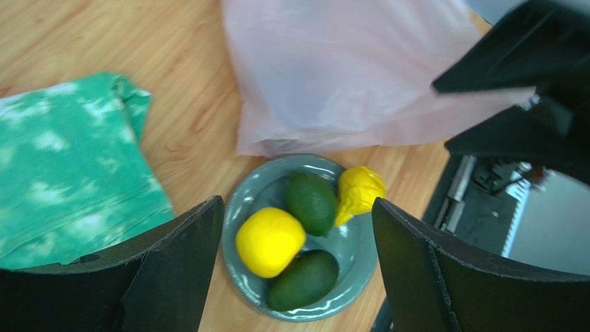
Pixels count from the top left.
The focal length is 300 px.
how far sideways is the plate at (238, 200) from the tool tip For the plate at (238, 200): 80 millimetres left.
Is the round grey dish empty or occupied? Occupied by several items
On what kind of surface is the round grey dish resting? The round grey dish is resting on a surface with a light brown wood-grain appearance.
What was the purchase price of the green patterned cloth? The purchase price of the cloth cannot be determined from the photo.
